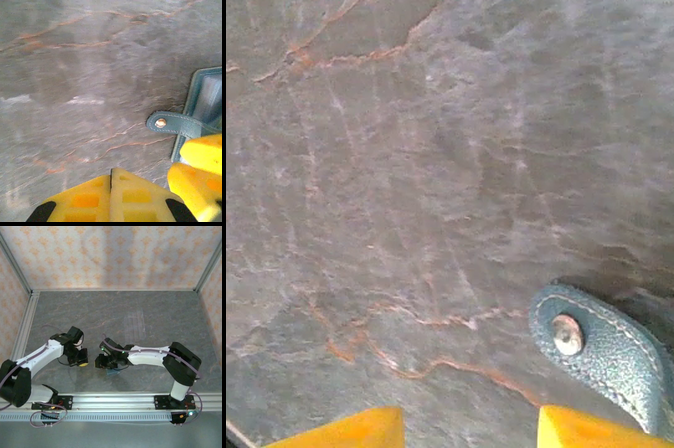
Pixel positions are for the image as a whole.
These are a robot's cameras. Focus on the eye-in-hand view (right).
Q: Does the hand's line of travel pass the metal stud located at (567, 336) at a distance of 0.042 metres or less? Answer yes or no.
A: yes
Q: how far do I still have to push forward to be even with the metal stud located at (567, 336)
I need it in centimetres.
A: 2.4 centimetres
